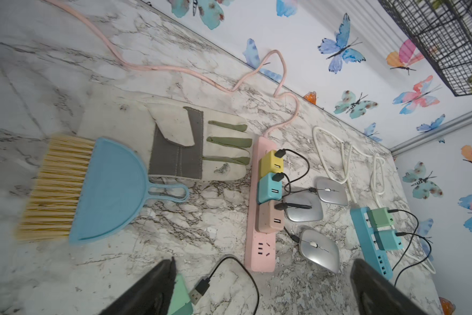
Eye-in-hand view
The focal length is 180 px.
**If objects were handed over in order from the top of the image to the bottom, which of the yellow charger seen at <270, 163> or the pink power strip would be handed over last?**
the pink power strip

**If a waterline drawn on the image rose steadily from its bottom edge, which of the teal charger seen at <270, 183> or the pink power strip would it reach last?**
the teal charger

